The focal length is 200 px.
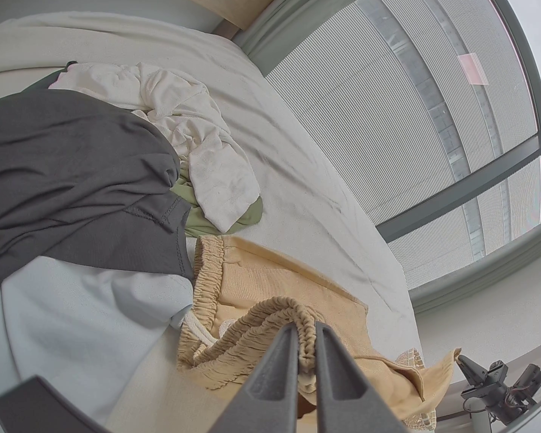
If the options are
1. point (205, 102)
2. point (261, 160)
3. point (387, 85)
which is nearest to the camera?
point (205, 102)

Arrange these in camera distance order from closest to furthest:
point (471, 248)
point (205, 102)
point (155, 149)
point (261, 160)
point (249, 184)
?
1. point (155, 149)
2. point (205, 102)
3. point (249, 184)
4. point (261, 160)
5. point (471, 248)

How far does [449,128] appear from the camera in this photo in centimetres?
85.6

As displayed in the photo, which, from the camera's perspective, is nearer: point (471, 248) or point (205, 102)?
point (205, 102)

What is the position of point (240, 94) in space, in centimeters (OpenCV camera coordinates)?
(-10.0, -37.4, 55.0)

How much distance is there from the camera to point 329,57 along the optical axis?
0.87 m

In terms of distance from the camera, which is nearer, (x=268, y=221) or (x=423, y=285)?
(x=268, y=221)

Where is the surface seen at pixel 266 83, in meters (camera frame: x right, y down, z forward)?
(-0.039, -0.649, 0.859)

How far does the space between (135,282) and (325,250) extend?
41.3 cm

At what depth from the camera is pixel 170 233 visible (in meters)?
0.19

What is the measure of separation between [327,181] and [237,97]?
480 millimetres

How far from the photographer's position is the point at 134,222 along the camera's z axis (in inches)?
6.44

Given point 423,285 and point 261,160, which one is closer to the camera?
point 261,160

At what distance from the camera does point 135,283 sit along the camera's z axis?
146mm

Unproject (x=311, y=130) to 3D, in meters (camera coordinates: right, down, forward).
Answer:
(0.236, -0.523, 1.113)

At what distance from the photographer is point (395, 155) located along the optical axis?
105.8cm

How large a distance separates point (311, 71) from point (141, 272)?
1210 mm

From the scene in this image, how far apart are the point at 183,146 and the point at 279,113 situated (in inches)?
24.13

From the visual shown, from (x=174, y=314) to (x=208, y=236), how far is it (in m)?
0.09

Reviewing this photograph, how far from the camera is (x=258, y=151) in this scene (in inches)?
18.01

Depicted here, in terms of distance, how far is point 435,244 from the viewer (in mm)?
1202

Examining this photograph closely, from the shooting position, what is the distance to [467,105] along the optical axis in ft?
2.40

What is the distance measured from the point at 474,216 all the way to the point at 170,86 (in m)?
1.84
